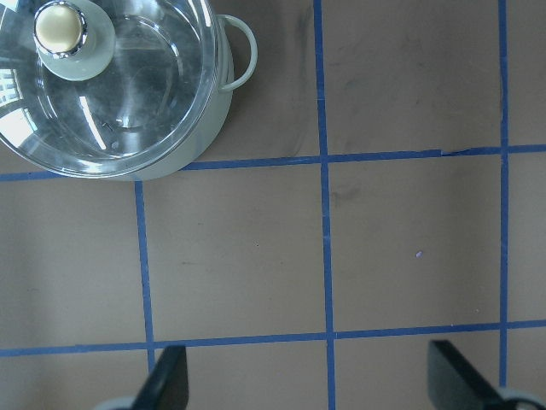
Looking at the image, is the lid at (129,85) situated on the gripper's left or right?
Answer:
Left
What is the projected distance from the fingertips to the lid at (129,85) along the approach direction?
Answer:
Approx. 30.8 cm
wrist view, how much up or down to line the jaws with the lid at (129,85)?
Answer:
Up: 16.7 cm
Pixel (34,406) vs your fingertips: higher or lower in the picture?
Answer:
Lower
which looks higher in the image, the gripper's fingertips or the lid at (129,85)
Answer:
The lid at (129,85)
